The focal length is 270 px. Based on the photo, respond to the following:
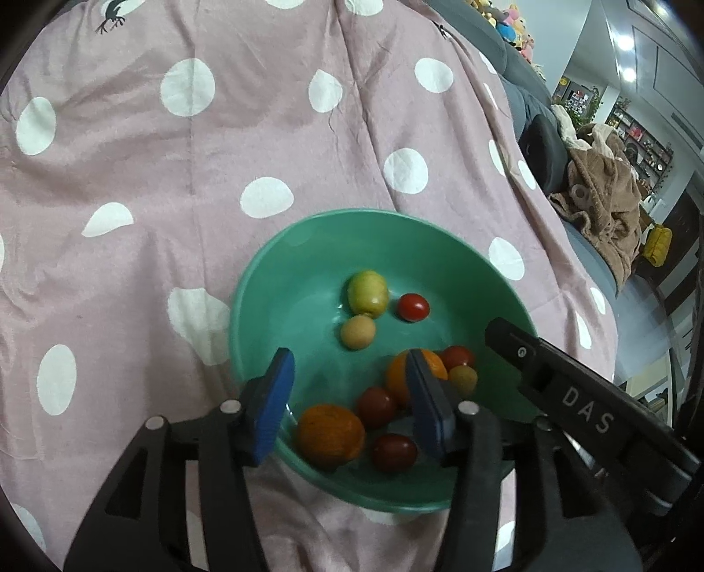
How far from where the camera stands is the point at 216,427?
6.3 cm

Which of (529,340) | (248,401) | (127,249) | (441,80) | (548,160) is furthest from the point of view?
(548,160)

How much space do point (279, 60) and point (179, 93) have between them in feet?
0.421

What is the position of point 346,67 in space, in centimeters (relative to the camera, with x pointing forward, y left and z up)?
(30.4, 1.0, 32.9)

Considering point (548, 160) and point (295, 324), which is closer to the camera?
point (295, 324)

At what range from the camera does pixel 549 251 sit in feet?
1.165

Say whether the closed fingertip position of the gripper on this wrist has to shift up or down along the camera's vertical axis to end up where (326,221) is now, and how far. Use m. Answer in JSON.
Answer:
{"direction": "up", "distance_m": 0.082}

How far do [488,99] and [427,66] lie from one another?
0.423ft

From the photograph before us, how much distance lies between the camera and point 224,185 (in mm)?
285

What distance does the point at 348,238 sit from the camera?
0.209 metres

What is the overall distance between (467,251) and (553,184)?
34.47 inches

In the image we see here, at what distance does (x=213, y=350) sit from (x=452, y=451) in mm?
173

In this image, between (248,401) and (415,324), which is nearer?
(248,401)

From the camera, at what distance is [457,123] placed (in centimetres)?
33.7

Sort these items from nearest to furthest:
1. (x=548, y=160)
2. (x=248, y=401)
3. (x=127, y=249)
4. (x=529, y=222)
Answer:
(x=248, y=401) < (x=127, y=249) < (x=529, y=222) < (x=548, y=160)

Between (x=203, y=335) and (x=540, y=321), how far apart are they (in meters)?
0.379

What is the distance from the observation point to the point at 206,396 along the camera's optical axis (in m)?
0.133

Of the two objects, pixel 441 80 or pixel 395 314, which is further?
pixel 441 80

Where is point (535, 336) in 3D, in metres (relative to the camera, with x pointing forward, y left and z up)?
(0.162, -0.133, -0.035)

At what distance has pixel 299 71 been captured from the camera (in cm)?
26.4

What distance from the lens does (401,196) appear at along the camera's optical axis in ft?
1.116

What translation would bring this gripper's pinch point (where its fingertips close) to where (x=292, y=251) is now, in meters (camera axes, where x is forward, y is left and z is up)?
(0.046, 0.040, 0.059)

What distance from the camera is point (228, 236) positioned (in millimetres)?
257

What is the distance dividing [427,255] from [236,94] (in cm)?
28.2

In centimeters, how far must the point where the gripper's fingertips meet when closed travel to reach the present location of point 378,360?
8.4

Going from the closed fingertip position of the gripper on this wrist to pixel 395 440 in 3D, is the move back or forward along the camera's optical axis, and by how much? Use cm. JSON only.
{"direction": "forward", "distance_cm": 2.1}

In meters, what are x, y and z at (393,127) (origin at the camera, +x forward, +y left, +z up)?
(0.335, -0.059, 0.231)
